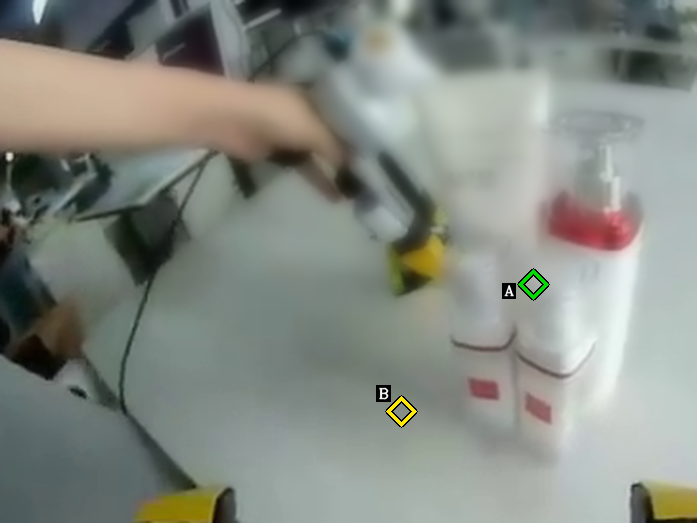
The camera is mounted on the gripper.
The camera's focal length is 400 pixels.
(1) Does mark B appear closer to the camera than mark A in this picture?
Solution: no
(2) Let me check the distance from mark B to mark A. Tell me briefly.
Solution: Around 14.8 cm, point to point.
